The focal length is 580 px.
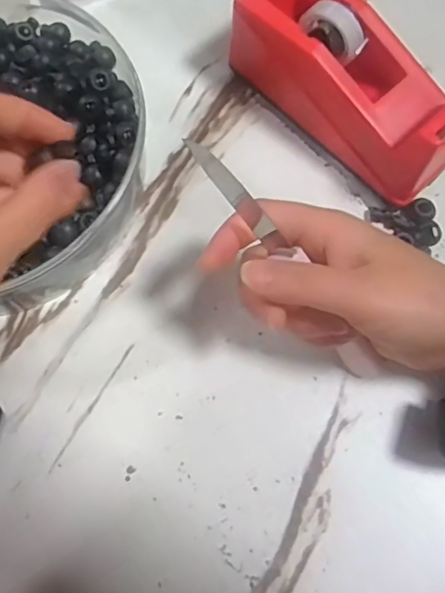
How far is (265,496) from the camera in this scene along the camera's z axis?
0.322 meters

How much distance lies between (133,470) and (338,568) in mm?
111

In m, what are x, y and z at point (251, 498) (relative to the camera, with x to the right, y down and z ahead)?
(0.014, 0.101, 0.322)

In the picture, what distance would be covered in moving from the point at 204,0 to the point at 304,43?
13.1cm

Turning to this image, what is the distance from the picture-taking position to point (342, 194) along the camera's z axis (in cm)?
36.5

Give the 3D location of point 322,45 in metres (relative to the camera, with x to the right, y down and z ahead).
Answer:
(0.056, -0.141, 0.312)

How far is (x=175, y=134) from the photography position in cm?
37.2

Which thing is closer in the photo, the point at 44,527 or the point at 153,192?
the point at 44,527

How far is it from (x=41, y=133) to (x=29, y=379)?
158 mm

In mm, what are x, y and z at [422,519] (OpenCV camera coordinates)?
(99, 109, 322)

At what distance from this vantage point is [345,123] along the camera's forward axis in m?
0.331

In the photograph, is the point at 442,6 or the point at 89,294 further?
the point at 442,6

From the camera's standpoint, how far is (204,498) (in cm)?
32.1

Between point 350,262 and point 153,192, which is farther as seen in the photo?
point 153,192

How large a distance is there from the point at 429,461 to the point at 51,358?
0.693 ft

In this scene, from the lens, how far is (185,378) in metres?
0.334

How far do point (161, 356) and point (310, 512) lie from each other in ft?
0.360

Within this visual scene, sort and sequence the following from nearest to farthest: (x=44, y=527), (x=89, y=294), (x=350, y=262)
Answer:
1. (x=350, y=262)
2. (x=44, y=527)
3. (x=89, y=294)

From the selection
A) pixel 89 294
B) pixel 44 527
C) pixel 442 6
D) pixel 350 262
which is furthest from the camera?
pixel 442 6

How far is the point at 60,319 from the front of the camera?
342 millimetres

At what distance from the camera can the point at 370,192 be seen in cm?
36.0

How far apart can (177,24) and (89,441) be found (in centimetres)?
28.4

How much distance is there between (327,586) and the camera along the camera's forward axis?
1.029ft
